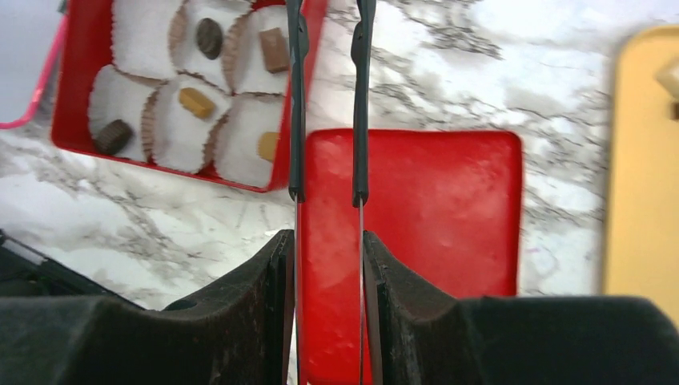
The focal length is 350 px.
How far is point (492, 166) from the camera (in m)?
0.32
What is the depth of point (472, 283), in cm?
32.7
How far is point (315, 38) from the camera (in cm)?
31.0
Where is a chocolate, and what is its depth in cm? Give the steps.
Position in the image: (272, 40)
Edge pixels: (270, 29), (279, 72)
Size in pixels = √((279 − 270)² + (72 − 29)²) = 44 px
Actual size ≈ 3.9 cm
Depth = focal length × actual size ÷ size in pixels = 350 × 3.9 ÷ 44 = 31.0 cm
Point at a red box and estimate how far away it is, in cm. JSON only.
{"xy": [88, 55], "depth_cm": 30.9}
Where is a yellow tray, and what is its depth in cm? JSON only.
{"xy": [642, 224], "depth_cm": 31.1}
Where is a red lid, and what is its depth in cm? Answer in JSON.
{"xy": [444, 200], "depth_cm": 32.5}
